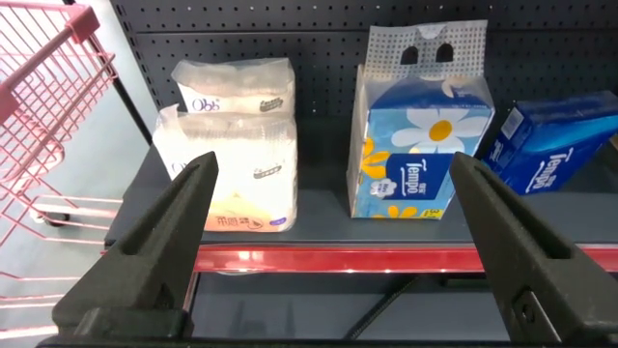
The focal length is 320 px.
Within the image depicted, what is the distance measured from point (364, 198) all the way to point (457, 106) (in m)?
0.165

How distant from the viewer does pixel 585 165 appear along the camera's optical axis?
0.562m

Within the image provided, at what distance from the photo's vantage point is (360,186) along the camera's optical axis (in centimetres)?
41.7

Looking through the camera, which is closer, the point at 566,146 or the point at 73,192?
the point at 566,146

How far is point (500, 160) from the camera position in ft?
1.488

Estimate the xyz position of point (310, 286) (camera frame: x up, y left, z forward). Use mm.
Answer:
(-277, -3, 797)

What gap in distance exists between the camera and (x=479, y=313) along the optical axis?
2.468ft

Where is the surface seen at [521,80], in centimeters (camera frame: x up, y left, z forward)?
(17.1, -38.4, 57.6)

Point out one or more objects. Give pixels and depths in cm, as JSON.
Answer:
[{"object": "white roll pack", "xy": [232, 145], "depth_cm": 36.6}, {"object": "blue flowered tissue pack", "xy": [420, 145], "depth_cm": 36.8}]

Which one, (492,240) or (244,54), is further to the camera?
(244,54)

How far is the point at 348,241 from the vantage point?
0.455 metres

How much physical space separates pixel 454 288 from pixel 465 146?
550 mm

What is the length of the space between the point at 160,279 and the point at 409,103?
313mm

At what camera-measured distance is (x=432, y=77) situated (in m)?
0.358

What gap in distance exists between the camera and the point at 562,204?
1.660 ft

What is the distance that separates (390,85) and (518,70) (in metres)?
0.359

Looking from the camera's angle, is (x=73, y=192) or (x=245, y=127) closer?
(x=245, y=127)

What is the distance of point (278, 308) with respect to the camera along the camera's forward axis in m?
0.766
